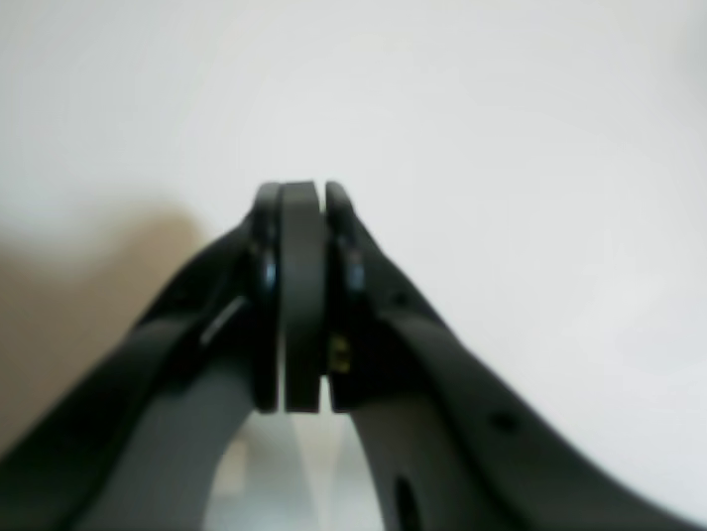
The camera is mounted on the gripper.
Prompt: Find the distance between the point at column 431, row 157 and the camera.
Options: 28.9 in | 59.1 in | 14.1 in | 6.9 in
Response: 6.9 in

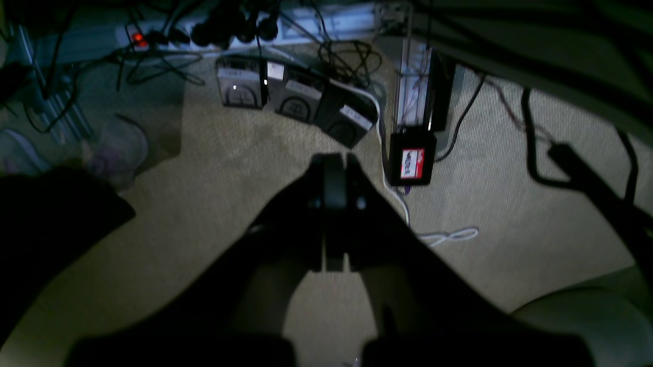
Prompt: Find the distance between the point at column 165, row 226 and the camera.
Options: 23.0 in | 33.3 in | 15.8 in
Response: 33.3 in

